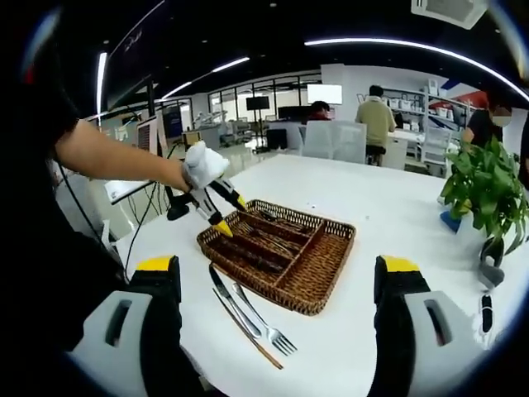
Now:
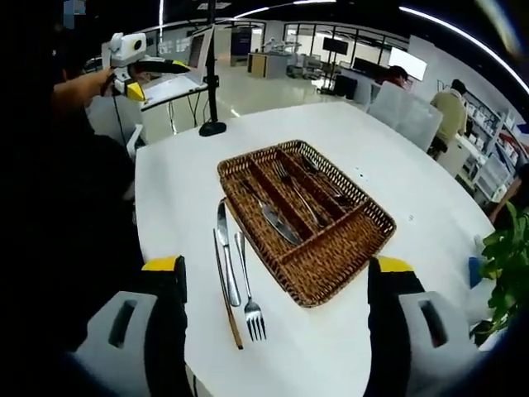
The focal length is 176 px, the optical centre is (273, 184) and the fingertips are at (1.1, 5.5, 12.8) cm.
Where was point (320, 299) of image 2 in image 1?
[322, 304]
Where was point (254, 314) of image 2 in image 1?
[274, 334]
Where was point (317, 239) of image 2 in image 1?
[297, 263]
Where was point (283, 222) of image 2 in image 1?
[265, 263]
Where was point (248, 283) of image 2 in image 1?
[259, 315]
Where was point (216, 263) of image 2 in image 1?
[226, 312]
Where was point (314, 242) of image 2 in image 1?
[296, 267]
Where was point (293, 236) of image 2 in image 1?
[278, 270]
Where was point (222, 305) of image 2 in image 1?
[248, 342]
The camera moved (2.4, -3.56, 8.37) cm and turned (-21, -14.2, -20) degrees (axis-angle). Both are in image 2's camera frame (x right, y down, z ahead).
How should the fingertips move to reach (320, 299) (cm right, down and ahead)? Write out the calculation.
Same point in image 1: (322, 304)
Lens distortion: large, but it mostly cancels out here
With the camera's turn undone = (322, 304) rotated by (21, 14.2, 20) degrees = (329, 246)
Shift in y = 246 - 299 = -53 px
Pixels from centre = 246 - 184 = 62 px
Depth = (focal length * move down - pixels from centre * move ahead) / shift = (176 * (-3.56) - 62 * 8.37) / (-53) = (-626.56 - 518.94) / (-53) = -1145.5 / (-53) = 21.6 cm
Right of the camera ~ 7.1 cm
Down from the camera ~ 17.5 cm
Offset = (right, down, depth) - fingertips = (7.1, 17.5, 21.6) - (1.1, 5.5, 12.8) = (6.0, 12.0, 8.8) cm
Would the fingertips close on that exact spot? no
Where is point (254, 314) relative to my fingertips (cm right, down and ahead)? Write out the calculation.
Same point in image 1: (274, 334)
Lens distortion: too large to triangulate
Estimated depth ~ 22.1 cm
Right of the camera ~ -3.1 cm
Down from the camera ~ 20.8 cm
Offset = (right, down, depth) - fingertips = (-3.1, 20.8, 22.1) - (1.1, 5.5, 12.8) = (-4.2, 15.3, 9.3) cm
Would the fingertips close on that exact spot? no
